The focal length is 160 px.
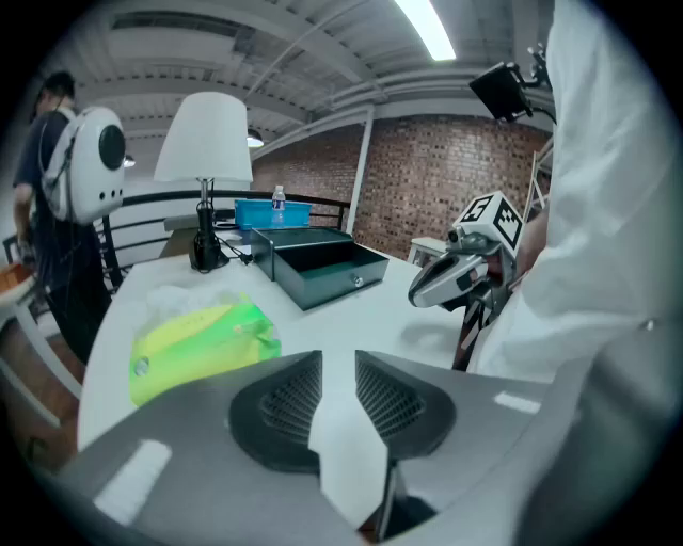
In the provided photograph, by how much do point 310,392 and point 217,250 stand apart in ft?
1.294

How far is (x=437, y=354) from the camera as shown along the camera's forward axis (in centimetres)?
19.3

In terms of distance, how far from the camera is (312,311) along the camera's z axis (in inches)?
9.75

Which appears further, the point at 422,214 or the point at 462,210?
the point at 422,214

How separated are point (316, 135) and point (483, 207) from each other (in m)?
3.845

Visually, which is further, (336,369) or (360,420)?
(336,369)

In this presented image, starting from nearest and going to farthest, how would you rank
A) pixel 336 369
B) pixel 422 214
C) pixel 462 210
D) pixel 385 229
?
pixel 336 369 → pixel 462 210 → pixel 422 214 → pixel 385 229

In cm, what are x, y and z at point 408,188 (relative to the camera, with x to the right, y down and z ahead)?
(88.9, -111.1, 189.6)

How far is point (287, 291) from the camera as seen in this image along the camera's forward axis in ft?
0.907

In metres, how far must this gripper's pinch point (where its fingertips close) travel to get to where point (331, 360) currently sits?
0.082

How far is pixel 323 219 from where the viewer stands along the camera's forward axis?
9.382 feet

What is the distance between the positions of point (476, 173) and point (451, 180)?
301 mm

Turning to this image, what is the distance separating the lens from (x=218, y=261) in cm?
33.4

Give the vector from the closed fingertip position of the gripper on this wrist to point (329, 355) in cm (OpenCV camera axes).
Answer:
(-2.2, 4.7, 6.8)

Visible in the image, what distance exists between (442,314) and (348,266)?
258 mm

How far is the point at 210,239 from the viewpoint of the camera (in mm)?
318

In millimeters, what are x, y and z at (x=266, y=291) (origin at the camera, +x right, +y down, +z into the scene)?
(-137, 37, 278)

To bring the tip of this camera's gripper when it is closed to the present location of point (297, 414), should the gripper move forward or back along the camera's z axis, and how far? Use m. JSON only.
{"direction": "back", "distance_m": 0.038}

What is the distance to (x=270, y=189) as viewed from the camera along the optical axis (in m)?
4.312

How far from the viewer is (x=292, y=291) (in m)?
0.259

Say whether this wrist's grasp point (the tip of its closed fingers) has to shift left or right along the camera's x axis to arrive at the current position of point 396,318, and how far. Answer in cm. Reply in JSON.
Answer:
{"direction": "right", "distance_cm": 8.8}

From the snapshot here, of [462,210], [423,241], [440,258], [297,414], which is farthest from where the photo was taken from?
[462,210]

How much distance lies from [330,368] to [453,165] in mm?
2301

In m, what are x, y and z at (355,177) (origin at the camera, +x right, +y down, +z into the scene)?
(0.241, -1.539, 2.386)

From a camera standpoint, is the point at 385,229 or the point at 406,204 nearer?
the point at 406,204

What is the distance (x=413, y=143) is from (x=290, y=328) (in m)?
2.531

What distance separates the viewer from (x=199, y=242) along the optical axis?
0.981 ft
